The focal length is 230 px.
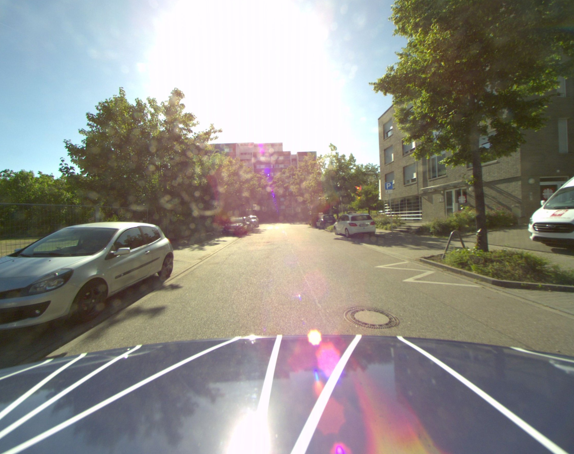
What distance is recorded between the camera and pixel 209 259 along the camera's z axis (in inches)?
367

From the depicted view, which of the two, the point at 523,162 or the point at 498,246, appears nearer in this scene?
the point at 498,246

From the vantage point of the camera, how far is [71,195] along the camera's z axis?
104 ft

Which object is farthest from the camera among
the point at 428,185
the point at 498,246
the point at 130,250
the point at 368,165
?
the point at 368,165

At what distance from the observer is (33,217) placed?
3068 centimetres

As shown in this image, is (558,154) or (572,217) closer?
(572,217)

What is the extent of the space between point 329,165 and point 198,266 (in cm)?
1433

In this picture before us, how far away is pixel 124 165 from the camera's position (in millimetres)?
10803

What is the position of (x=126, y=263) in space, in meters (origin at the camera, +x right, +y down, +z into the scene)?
(-3.08, 0.70, 4.46)

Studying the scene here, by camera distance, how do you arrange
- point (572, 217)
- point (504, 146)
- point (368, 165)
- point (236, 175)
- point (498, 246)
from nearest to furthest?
point (504, 146) → point (572, 217) → point (498, 246) → point (236, 175) → point (368, 165)

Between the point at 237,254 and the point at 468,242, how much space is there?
10.4 m

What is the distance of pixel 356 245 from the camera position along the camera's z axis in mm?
12163

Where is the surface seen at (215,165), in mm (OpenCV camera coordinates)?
(-7253, -6257, 23376)

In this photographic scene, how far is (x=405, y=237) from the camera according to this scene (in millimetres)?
13757

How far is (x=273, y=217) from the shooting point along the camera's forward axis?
64.4 m

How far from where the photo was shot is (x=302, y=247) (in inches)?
469

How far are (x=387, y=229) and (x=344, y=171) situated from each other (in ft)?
18.7

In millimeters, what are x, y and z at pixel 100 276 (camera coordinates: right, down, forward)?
(-3092, 816, 3832)

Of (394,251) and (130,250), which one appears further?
(394,251)

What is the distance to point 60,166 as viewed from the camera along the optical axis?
9.70m

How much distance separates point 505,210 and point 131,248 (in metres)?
17.5

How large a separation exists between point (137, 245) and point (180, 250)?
6545mm

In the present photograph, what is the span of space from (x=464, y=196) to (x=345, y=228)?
28.3ft
